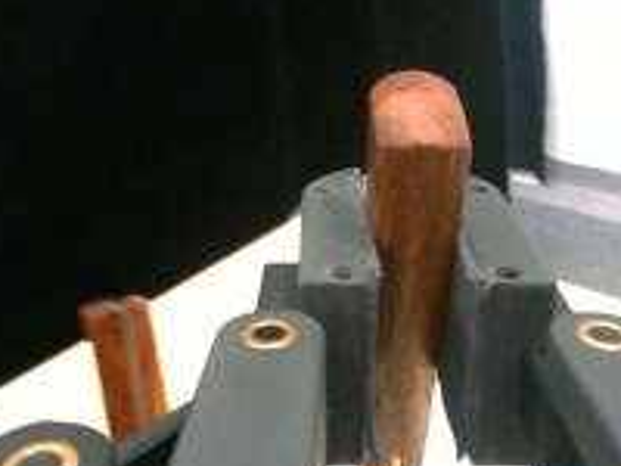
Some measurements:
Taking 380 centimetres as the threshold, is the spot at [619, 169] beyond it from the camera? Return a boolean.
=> false
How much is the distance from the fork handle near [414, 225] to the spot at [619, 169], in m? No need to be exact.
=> I get 1.98 metres.
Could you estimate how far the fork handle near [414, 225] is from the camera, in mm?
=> 82 millimetres from the camera.
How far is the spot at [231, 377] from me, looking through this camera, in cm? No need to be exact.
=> I'd say 6 centimetres.
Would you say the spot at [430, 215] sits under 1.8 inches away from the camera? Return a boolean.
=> false
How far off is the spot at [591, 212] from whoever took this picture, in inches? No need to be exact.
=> Somewhere near 72 inches.
